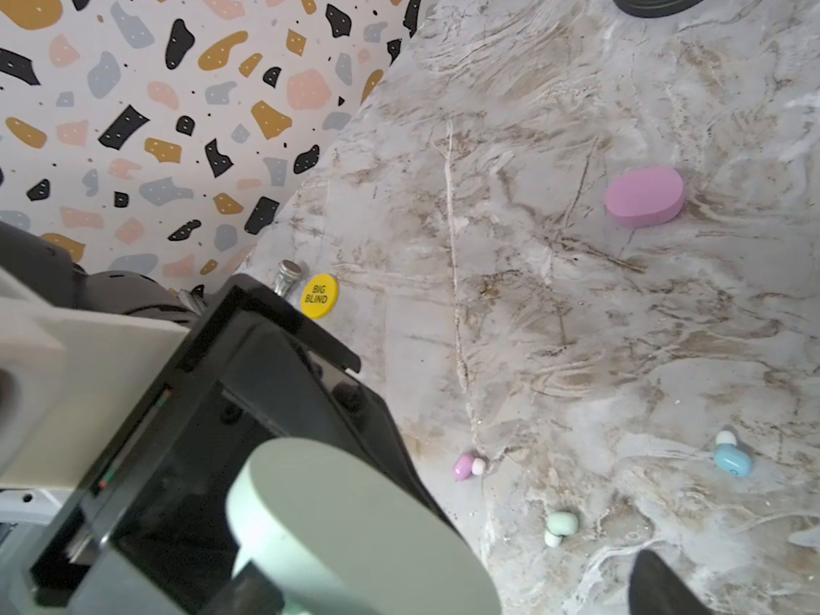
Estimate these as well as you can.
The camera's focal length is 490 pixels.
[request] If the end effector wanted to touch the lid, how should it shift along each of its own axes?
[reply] 16 millimetres to the left; 9 millimetres up; 1 millimetre back
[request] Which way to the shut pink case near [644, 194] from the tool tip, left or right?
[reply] right
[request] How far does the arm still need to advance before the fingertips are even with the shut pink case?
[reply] 323 millimetres
